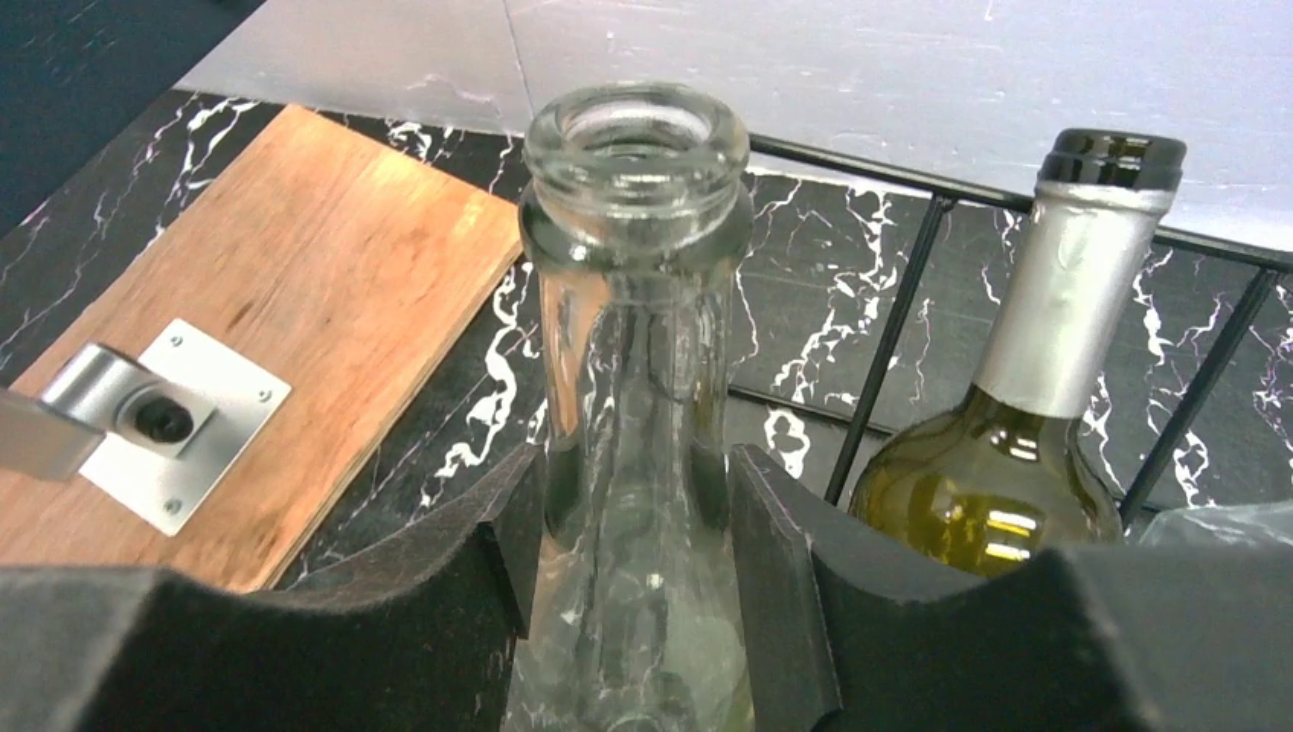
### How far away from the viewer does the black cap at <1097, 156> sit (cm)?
15.2 cm

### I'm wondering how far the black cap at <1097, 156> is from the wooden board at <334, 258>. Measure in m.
0.405 m

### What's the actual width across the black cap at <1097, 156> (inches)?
0.5 in

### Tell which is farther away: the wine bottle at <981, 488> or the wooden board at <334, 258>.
The wooden board

